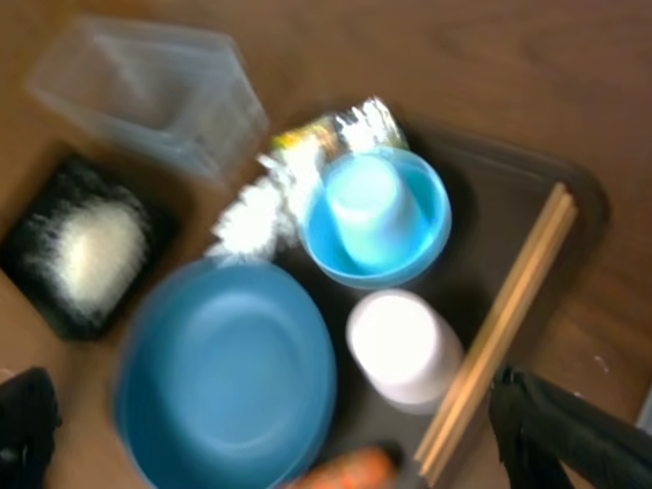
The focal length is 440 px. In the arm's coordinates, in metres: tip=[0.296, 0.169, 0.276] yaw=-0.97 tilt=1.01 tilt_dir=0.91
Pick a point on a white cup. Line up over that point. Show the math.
White cup: at (405, 345)
Going straight down, the gripper lands at: (433, 463)
Offset right in the picture ~ 0.005 m (measured in the arm's xy plane; from this camera angle, the point appears left of the landing spot)
Offset up in the picture ~ 0.061 m
Picture right, in the arm's axes = (cos(yaw), sin(yaw)) = (cos(-0.97), sin(-0.97)) = (0.565, -0.825)
Picture up, in the arm's axes = (-sin(yaw), cos(yaw)) = (0.825, 0.565)
Move = offset right * picture right + offset up * picture up = 0.005 * (0.565, -0.825) + 0.061 * (0.825, 0.565) = (0.053, 0.030) m
Target = tip + move = (0.296, 0.169) + (0.053, 0.030) = (0.349, 0.199) m
Length of the move = sqrt(0.053**2 + 0.030**2) = 0.061 m
Lined up before the move (within 0.02 m)? 0.061 >= 0.02, so no
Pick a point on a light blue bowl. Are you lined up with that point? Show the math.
Light blue bowl: at (323, 243)
Going straight down, the gripper lands at: (433, 463)
Offset right in the picture ~ -0.055 m
Offset up in the picture ~ 0.166 m
Picture right, in the arm's axes = (cos(yaw), sin(yaw)) = (cos(-0.97), sin(-0.97)) = (0.565, -0.825)
Picture up, in the arm's axes = (-sin(yaw), cos(yaw)) = (0.825, 0.565)
Move = offset right * picture right + offset up * picture up = -0.055 * (0.565, -0.825) + 0.166 * (0.825, 0.565) = (0.106, 0.139) m
Target = tip + move = (0.296, 0.169) + (0.106, 0.139) = (0.402, 0.308) m
Length of the move = sqrt(0.106**2 + 0.139**2) = 0.175 m
Lined up (within 0.02 m)? 0.175 >= 0.02, so no
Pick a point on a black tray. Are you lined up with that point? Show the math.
Black tray: at (501, 178)
Going straight down, the gripper lands at: (433, 463)
Offset right in the picture ~ 0.092 m
Offset up in the picture ~ 0.211 m
Picture right, in the arm's axes = (cos(yaw), sin(yaw)) = (cos(-0.97), sin(-0.97)) = (0.565, -0.825)
Picture up, in the arm's axes = (-sin(yaw), cos(yaw)) = (0.825, 0.565)
Move = offset right * picture right + offset up * picture up = 0.092 * (0.565, -0.825) + 0.211 * (0.825, 0.565) = (0.226, 0.043) m
Target = tip + move = (0.296, 0.169) + (0.226, 0.043) = (0.522, 0.212) m
Length of the move = sqrt(0.226**2 + 0.043**2) = 0.230 m
Lined up (within 0.02 m)? 0.230 >= 0.02, so no
